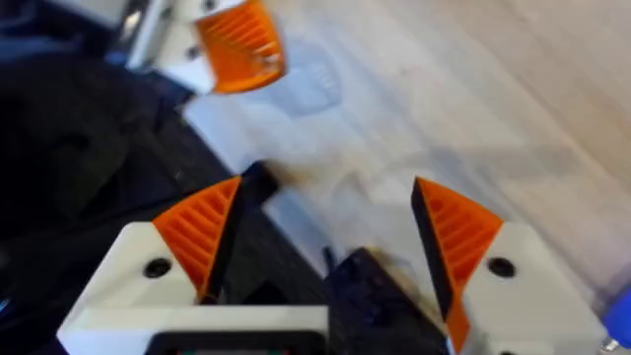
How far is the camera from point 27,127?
161.4 centimetres

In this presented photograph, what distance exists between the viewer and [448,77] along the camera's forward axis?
0.394m

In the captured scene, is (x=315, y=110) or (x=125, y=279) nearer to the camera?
(x=125, y=279)

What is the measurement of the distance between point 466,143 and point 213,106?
31.6 centimetres

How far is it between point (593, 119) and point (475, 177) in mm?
124

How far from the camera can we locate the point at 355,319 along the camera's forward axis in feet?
1.442

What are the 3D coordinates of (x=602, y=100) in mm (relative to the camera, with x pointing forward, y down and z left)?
(358, -72, -282)

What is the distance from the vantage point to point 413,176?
415 mm

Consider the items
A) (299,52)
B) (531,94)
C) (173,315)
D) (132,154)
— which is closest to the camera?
(173,315)

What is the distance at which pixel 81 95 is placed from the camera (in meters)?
1.530

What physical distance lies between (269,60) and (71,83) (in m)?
1.653

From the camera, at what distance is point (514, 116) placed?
381 mm

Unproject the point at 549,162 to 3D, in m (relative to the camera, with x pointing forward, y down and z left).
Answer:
(0.377, -0.011, -0.241)

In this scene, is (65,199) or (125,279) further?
(65,199)

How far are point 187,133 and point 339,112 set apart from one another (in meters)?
1.122

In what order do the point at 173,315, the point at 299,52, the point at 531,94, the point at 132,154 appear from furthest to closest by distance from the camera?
the point at 132,154
the point at 299,52
the point at 531,94
the point at 173,315

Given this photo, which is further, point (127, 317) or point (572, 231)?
point (572, 231)

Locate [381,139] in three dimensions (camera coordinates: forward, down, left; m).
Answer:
(0.421, -0.038, -0.072)

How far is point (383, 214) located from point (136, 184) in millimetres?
1371

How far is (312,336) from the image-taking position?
4.30 inches

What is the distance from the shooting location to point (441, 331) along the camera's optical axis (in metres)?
0.424

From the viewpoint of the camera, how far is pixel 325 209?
1.469 feet

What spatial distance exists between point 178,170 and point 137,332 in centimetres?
142.1
